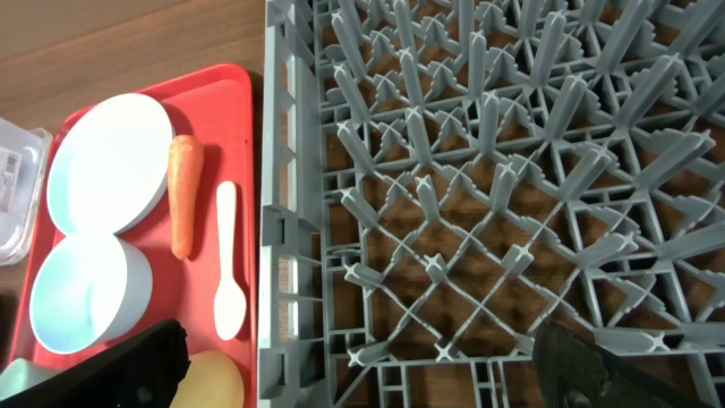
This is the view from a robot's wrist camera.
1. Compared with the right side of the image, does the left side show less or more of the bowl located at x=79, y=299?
more
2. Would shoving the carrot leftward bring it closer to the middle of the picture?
no
